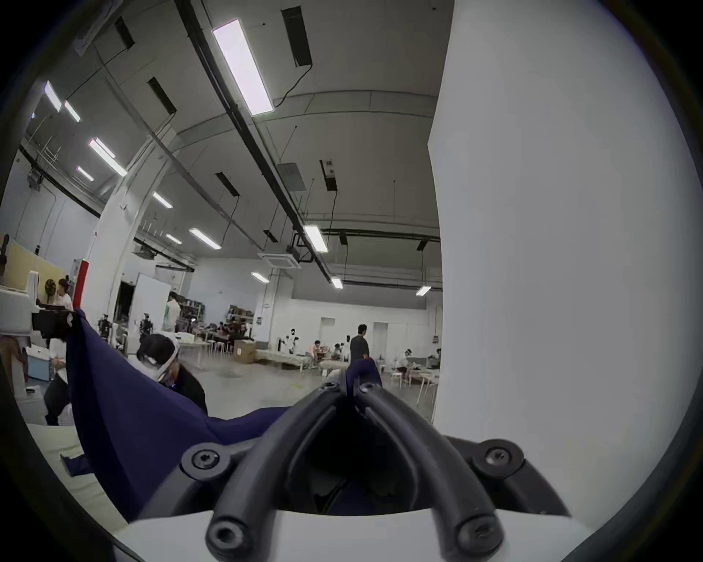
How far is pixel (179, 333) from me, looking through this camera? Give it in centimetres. About 402.1 centimetres.
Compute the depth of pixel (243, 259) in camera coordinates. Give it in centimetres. About 1012.8 centimetres.
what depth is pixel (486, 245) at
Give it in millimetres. About 703 millimetres.
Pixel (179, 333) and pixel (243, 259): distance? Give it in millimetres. About 6742 millimetres.
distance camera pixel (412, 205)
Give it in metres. About 5.780 metres.
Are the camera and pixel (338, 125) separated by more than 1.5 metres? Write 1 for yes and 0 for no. 1
